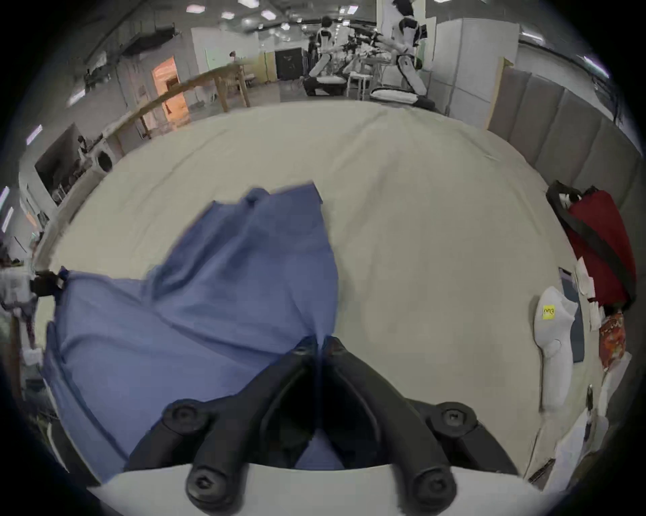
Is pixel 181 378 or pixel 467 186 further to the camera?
pixel 467 186

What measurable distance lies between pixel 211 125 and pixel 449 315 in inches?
30.58

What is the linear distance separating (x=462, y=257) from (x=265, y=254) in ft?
0.587

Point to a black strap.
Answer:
(601, 250)

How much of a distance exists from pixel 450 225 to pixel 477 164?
237 mm

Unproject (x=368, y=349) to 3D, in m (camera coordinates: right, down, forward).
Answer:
(0.030, 0.061, 0.117)

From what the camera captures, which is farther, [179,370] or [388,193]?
[388,193]

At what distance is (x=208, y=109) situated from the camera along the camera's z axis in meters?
3.689

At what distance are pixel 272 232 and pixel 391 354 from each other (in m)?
0.131

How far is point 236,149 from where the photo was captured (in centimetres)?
29.8

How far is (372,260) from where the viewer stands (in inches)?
6.03

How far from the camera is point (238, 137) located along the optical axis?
13.34 inches

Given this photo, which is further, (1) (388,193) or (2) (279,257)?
(1) (388,193)

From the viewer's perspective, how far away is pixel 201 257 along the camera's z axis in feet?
0.508

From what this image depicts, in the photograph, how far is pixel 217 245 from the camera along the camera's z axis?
15.9 centimetres

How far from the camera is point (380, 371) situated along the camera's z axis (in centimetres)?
10.8

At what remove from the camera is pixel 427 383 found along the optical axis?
0.099 meters

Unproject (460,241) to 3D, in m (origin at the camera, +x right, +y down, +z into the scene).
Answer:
(0.139, -0.017, 0.161)
